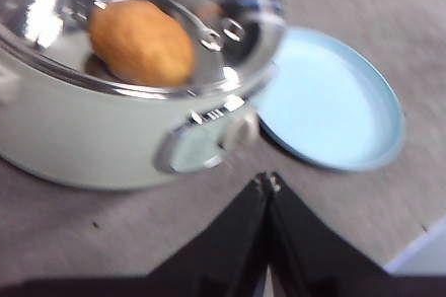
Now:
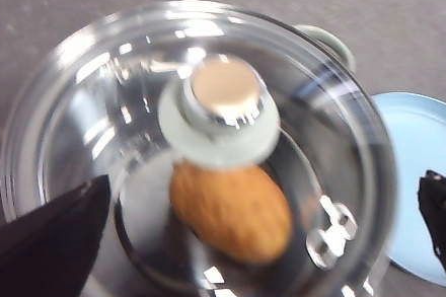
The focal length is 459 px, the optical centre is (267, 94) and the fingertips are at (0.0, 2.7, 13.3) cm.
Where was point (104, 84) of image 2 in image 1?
out of view
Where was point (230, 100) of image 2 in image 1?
out of view
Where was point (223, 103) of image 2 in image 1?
out of view
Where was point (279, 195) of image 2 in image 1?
[186, 37]
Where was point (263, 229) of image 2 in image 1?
[167, 55]
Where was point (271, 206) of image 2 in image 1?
[177, 41]
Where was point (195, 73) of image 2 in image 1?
out of view
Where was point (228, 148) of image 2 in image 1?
out of view
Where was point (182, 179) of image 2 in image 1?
[104, 13]
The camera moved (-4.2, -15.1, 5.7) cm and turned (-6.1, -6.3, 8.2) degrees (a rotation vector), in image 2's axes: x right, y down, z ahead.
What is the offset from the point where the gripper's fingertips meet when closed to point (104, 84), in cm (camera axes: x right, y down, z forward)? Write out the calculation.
Same point in image 1: out of view, so can't triangulate
Depth: about 31.5 cm
Right of the camera = (x - centre x) * depth / focal length = (104 - 267) * 31.5 / 459 = -11.2 cm
Down from the camera = (y - centre y) * depth / focal length = (84 - 94) * 31.5 / 459 = -0.7 cm
Offset = (right, down, depth) - fingertips = (-11.2, -0.7, 31.5) - (0.0, 2.7, 13.3) = (-11.2, -3.4, 18.2) cm
Between the fingers? no
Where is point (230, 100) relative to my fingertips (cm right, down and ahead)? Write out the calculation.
Same point in image 1: out of view, so can't triangulate
Depth: about 25.0 cm
Right of the camera = (x - centre x) * depth / focal length = (230 - 267) * 25.0 / 459 = -2.0 cm
Down from the camera = (y - centre y) * depth / focal length = (100 - 94) * 25.0 / 459 = 0.3 cm
Offset = (right, down, depth) - fingertips = (-2.0, 0.3, 25.0) - (0.0, 2.7, 13.3) = (-2.0, -2.4, 11.7) cm
Between the fingers? no
